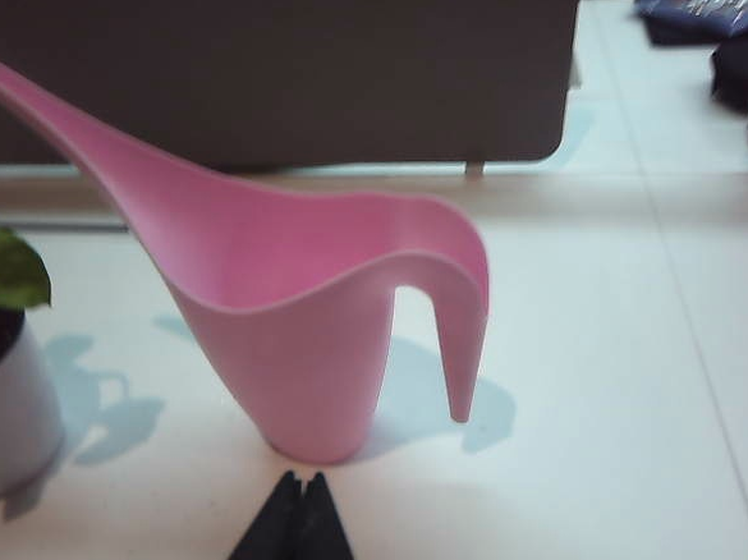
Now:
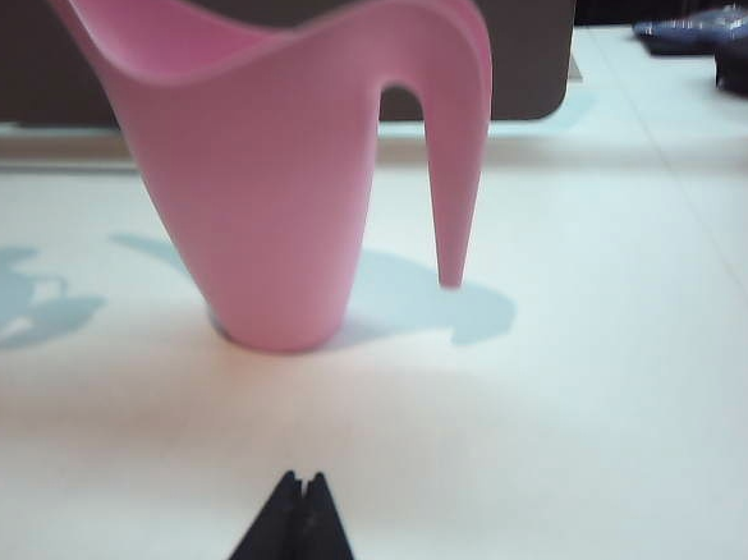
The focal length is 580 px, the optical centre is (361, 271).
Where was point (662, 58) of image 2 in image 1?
[663, 49]
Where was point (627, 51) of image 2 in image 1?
[628, 38]
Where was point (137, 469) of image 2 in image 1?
out of view
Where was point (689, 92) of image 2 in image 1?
[685, 104]
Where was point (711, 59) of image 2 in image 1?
[710, 54]
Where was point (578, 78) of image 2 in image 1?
[578, 84]
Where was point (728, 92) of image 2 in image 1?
[723, 104]
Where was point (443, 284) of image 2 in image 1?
[454, 420]
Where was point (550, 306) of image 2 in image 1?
[546, 403]
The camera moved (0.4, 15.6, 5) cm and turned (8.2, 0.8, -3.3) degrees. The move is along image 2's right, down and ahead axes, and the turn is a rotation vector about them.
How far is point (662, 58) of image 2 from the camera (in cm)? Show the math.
Same point in image 1: (663, 49)
Lens distortion: small
Without the rotation = (663, 49) rotated by (-8.2, -0.8, 3.3) degrees = (650, 157)
Disparity in y = 157 - 58 = 99 px
Pixels from centre = 157 - 271 = -114 px
Depth = (focal length * move down - pixels from centre * move ahead) / disparity = (580 * 15.6 - (-114) * 5) / 99 = (9048 - (-570)) / 99 = 9618 / 99 = 97.2 cm
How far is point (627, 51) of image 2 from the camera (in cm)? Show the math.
Same point in image 1: (628, 38)
Lens distortion: small
Without the rotation = (628, 38) rotated by (-8.2, -0.8, 3.3) degrees = (617, 145)
Disparity in y = 145 - 51 = 94 px
Pixels from centre = 145 - 271 = -126 px
Depth = (focal length * move down - pixels from centre * move ahead) / disparity = (580 * 15.6 - (-126) * 5) / 94 = (9048 - (-630)) / 94 = 9678 / 94 = 103.0 cm
